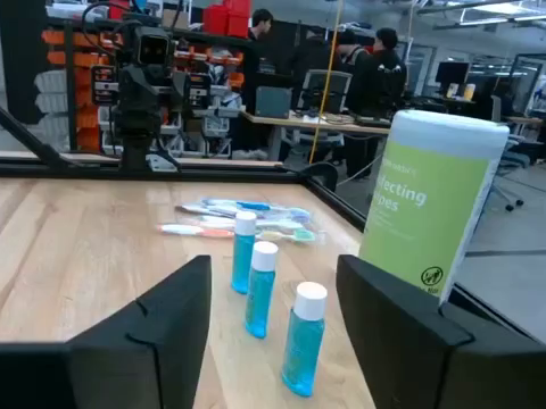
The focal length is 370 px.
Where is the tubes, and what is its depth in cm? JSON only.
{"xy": [262, 290], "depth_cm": 33.1}
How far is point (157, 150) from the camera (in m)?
0.75
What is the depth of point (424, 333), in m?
0.06
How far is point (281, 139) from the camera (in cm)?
266.7
